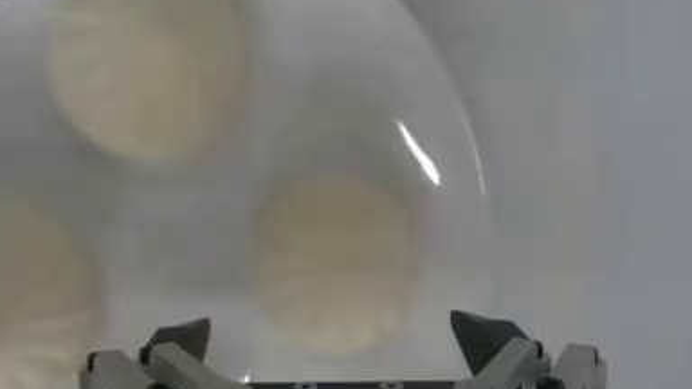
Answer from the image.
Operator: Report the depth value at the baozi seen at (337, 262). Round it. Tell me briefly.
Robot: The depth of the baozi seen at (337, 262) is 28 cm.
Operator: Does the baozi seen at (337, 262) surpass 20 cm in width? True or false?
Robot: False
